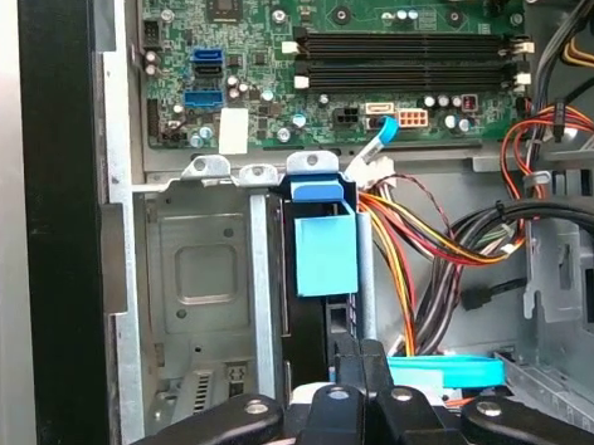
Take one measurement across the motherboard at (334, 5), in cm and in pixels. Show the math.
Real size ≈ 24.1 cm
Endpoints: (141, 8), (522, 4)
Size in the image = sqrt((522 - 141)^2 + (8 - 4)^2) = 381 px
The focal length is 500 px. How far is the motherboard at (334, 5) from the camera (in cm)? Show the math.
Distance from the camera = focal length * real size / size in the image = 500 * 24.1 / 381 = 31.6 cm
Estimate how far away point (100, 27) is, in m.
0.142
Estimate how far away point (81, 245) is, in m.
0.135
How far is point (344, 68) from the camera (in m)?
0.302
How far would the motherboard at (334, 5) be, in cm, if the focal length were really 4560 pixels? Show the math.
Distance from the camera = focal length * real size / size in the image = 4560 * 24.1 / 381 = 288.4 cm
